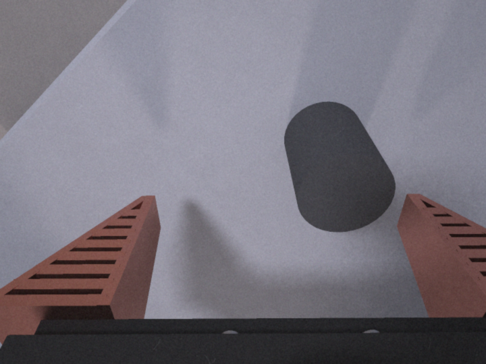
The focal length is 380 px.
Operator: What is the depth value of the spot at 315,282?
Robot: approx. 209 millimeters
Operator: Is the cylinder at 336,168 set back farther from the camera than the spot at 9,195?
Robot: nope
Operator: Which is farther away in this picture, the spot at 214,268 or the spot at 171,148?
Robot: the spot at 214,268
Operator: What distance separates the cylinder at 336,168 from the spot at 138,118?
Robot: approx. 80 millimeters
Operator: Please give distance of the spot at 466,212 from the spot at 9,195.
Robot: approx. 211 millimeters
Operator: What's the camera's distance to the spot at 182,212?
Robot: approx. 179 millimeters
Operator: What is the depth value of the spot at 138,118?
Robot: approx. 151 millimeters
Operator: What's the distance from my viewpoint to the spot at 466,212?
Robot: approx. 182 millimeters
